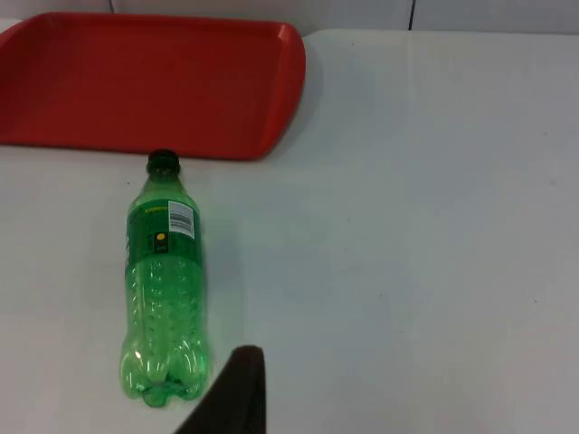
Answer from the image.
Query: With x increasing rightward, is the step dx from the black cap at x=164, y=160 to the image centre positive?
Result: yes
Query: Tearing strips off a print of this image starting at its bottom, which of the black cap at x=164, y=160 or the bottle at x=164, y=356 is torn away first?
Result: the bottle
